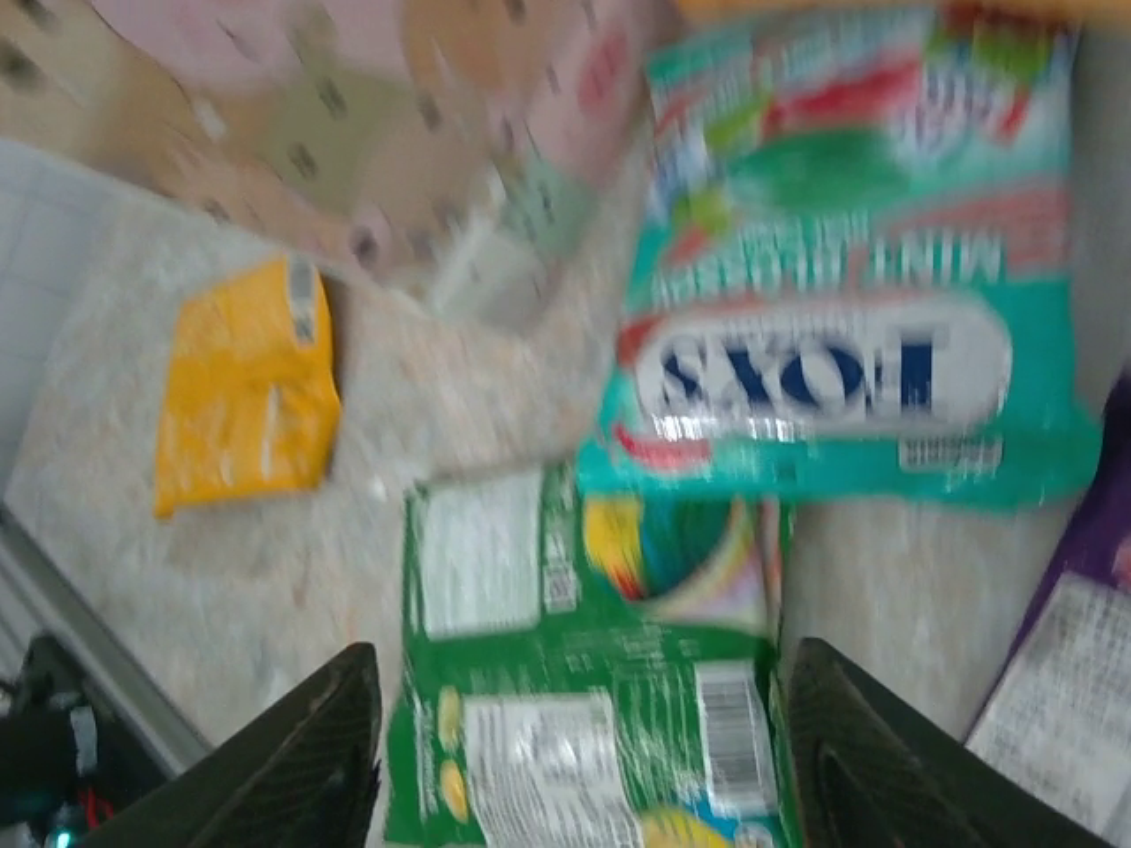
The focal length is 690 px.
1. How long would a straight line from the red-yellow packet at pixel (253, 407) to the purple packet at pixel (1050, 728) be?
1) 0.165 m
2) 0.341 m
2)
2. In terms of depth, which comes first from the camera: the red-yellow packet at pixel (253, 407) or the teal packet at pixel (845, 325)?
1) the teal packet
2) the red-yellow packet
1)
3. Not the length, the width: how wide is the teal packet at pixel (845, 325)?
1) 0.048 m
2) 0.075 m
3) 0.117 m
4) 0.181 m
3)
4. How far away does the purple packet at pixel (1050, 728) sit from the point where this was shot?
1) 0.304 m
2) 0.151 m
2)
